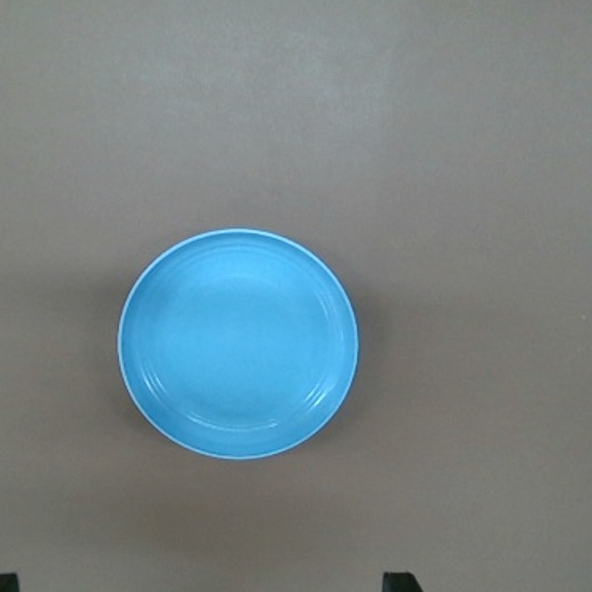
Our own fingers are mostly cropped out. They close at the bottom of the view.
Which way is the blue plate located at [238, 322] from the hand, and how far along each of the hand's axes? Reply in plain English.
=> The fingertips will meet the blue plate located at [238, 322] after a gripper-frame move of 1 cm to the right, 6 cm up and 36 cm forward.
